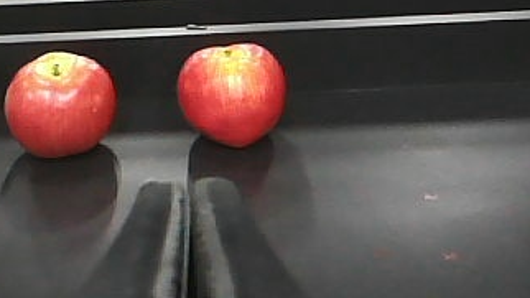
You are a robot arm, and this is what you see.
(1) Which way should the gripper drift, left or right, to steer clear of the red apple seen at <60, 107>?
Solution: right
(2) Which way should the red apple seen at <60, 107> be pushed to move it toward the nearest side edge of the photo, left or right?
Solution: left
